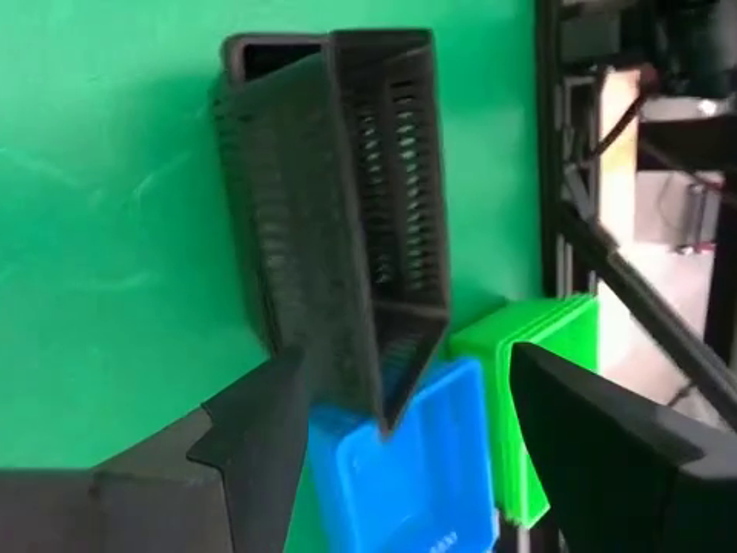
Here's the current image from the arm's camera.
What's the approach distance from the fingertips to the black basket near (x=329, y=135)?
About 0.081 m, forward only.
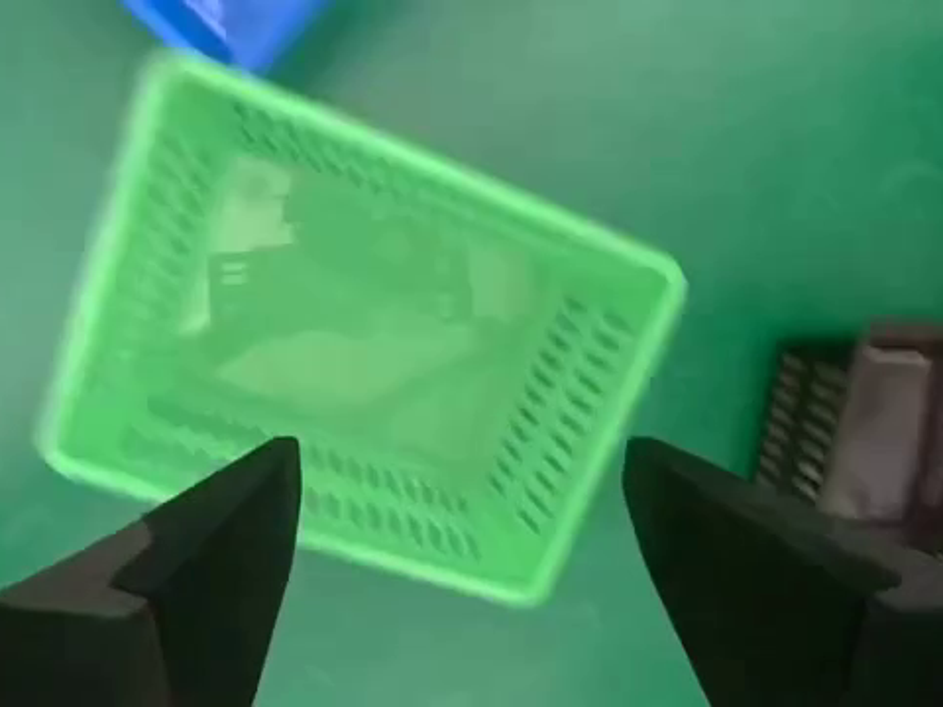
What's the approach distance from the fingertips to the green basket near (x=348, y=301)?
About 0.123 m, forward only.
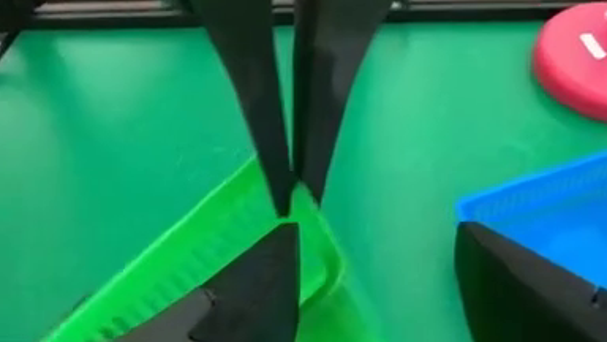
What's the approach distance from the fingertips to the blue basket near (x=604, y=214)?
About 0.258 m, forward only.
